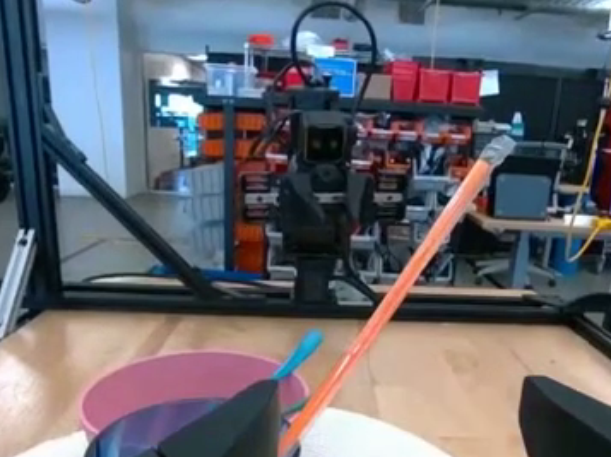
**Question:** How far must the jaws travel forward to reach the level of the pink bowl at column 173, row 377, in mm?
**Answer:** Roughly 285 mm.

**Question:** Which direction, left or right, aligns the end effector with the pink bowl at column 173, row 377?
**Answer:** The answer is left.

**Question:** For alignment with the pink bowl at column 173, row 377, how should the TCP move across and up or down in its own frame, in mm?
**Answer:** The gripper should go 143 mm left and 147 mm down.

